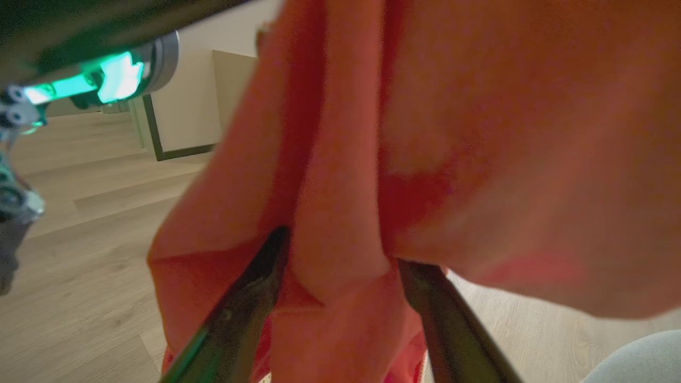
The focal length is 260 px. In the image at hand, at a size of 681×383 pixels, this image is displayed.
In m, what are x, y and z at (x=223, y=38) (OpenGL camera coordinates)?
(-0.570, 0.752, -1.272)

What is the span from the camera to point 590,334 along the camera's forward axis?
2.357 feet

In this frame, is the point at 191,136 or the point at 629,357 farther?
the point at 191,136

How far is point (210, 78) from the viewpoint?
1.310 m

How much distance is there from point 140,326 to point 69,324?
152mm

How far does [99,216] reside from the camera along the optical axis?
861 millimetres

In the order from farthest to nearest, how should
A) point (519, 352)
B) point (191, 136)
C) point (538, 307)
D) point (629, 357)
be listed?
point (191, 136) → point (538, 307) → point (519, 352) → point (629, 357)

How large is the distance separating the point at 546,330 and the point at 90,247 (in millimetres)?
1312

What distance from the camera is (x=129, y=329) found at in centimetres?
55.9

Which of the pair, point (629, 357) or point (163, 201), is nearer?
point (629, 357)

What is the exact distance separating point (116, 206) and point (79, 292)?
398 millimetres

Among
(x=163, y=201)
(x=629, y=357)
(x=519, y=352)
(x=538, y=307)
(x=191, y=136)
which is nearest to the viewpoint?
(x=629, y=357)

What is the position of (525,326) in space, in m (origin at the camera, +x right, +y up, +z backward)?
(0.510, -0.371, -0.713)

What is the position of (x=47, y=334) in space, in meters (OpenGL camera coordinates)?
(-0.614, -0.299, -0.517)

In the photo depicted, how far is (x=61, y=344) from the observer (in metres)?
0.507

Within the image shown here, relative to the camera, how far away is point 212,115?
1.393 metres

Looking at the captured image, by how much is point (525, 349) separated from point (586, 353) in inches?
7.19

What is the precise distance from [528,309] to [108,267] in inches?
46.72

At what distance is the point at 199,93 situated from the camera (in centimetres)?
131.0

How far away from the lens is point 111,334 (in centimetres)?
54.3

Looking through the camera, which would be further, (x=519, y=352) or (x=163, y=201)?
(x=163, y=201)

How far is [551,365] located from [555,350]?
5.4cm

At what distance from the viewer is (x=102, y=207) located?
0.904 m
